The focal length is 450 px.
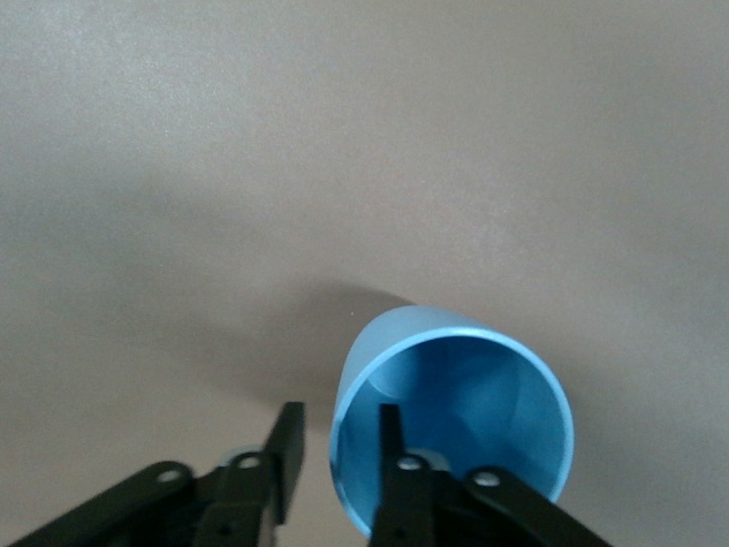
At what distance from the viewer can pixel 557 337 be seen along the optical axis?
0.778ft

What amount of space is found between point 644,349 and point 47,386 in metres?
0.316

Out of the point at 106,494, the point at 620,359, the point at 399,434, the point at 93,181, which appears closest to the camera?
the point at 106,494

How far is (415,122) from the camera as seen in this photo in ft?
0.733

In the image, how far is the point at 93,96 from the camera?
216 mm

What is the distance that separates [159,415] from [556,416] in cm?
19.4

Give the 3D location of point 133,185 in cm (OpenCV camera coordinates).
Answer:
(-11.4, -4.3, 22.1)

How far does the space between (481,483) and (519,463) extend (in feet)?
0.186

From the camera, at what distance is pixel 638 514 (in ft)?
0.818

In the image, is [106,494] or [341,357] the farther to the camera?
[341,357]

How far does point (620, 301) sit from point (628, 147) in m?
0.080

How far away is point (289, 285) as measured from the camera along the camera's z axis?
0.229 meters

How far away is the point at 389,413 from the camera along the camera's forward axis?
0.496 ft

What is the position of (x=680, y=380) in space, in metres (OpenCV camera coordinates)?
(0.174, 0.059, 0.242)

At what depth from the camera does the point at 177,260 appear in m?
0.225

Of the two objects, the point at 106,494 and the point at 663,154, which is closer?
the point at 106,494

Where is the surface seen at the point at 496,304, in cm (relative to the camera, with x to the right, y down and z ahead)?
(7.0, 1.6, 23.4)

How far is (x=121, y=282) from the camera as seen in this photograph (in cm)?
22.5

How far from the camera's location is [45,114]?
0.216 m

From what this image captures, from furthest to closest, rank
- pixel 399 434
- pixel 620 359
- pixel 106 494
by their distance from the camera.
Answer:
pixel 620 359
pixel 399 434
pixel 106 494

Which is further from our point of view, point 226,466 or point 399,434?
point 399,434

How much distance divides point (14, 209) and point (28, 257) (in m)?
0.024

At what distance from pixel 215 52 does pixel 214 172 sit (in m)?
0.057
